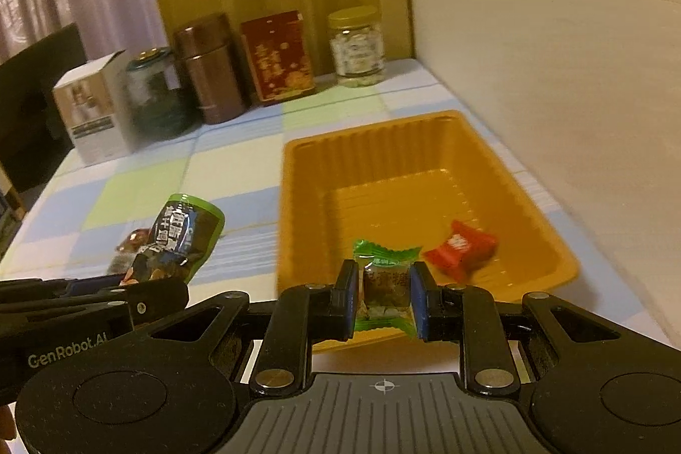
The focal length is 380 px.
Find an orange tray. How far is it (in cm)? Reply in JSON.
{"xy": [391, 183], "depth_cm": 45.2}
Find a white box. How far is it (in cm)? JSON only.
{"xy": [90, 96], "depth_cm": 52.6}
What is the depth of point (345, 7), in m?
0.697
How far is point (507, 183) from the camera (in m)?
0.324
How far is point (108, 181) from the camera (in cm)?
54.6
